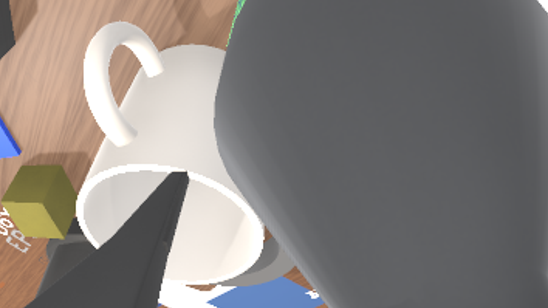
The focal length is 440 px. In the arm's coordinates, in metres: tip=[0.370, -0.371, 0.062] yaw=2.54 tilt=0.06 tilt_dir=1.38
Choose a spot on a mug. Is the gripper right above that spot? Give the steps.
Mug: at (166, 144)
Going straight down, the gripper lands at: (295, 32)
Offset right in the image ≈ -0.049 m
Offset up in the image ≈ -0.006 m
Image right, in the arm's axes = (cos(yaw), sin(yaw)) = (cos(2.54), sin(2.54)) = (-0.824, 0.566)
Image up, in the arm's axes = (-sin(yaw), cos(yaw)) = (-0.566, -0.824)
Move = offset right · image right + offset up · image up = -0.049 · (-0.824, 0.566) + (-0.006) · (-0.566, -0.824) = (0.044, -0.023) m
New position = tip + move = (0.370, -0.371) + (0.044, -0.023) = (0.414, -0.394) m
Length of the move = √(0.044² + (-0.023)²) = 0.050 m
Lined up (within 0.02 m)? 0.050 ≥ 0.02, so no
